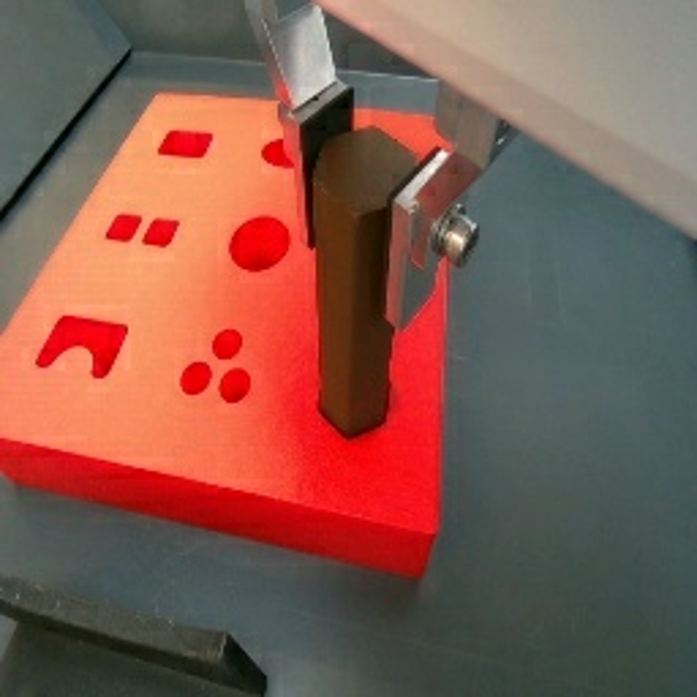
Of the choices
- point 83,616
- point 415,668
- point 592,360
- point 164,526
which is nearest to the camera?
point 83,616

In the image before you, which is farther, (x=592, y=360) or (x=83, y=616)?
(x=592, y=360)

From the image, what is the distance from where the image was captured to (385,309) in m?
0.147

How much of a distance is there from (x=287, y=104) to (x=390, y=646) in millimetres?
176

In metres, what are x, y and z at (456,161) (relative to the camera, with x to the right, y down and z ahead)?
(0.031, -0.038, 0.115)

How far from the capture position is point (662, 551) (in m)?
0.211

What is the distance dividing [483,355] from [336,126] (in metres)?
0.169

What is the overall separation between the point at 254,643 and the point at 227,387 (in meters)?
0.091

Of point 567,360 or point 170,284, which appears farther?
point 567,360

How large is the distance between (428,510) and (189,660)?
98 mm

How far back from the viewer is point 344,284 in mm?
139

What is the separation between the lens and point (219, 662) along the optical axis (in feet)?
0.433

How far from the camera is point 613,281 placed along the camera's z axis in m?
0.294

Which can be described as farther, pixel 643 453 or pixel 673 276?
pixel 673 276

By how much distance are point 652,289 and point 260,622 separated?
29.7 centimetres

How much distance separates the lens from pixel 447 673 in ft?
0.620

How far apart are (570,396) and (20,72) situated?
0.487 m

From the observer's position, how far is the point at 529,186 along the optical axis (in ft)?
1.129

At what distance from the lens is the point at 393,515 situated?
0.568ft

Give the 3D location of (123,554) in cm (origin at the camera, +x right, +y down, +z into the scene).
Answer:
(-11.1, 7.9, 21.6)

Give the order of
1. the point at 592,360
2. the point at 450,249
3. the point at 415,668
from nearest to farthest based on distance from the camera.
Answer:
the point at 450,249 < the point at 415,668 < the point at 592,360

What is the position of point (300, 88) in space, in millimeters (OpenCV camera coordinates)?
(-12, -60, 130)

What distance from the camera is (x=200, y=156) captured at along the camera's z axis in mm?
312
